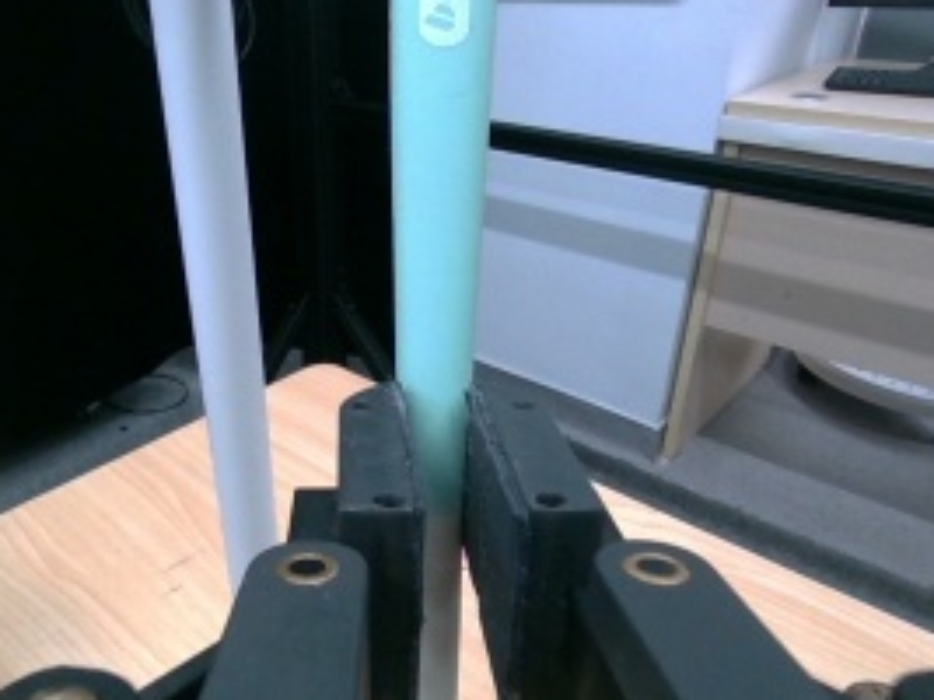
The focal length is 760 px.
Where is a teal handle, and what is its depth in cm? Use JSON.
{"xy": [439, 204], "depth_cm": 8.8}
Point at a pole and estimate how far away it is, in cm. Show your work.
Location: (215, 243)
Endpoints: (187, 285), (253, 277)
Apparent span = sqrt((253 - 187)^2 + (285 - 277)^2) = 66 px
Actual span ≈ 1.8 cm
Distance = focal length * actual span / apparent span = 760 * 1.8 / 66 = 20.7 cm
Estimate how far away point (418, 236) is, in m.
0.090
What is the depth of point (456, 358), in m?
0.097
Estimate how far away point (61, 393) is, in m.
1.637
